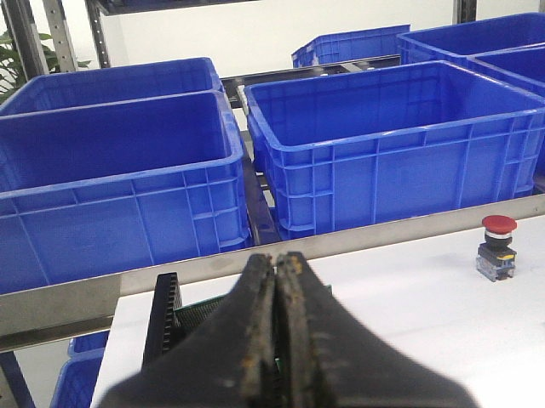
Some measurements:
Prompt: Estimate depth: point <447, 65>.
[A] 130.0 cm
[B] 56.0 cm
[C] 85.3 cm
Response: [C]

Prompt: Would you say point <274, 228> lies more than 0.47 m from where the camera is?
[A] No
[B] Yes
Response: [B]

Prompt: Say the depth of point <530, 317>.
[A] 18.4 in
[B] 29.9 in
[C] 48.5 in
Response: [A]

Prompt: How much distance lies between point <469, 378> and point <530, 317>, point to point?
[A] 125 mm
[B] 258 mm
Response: [A]

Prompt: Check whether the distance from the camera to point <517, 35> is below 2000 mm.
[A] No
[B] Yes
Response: [B]

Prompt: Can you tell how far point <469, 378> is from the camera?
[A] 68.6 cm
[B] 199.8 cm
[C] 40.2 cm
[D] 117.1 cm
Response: [C]

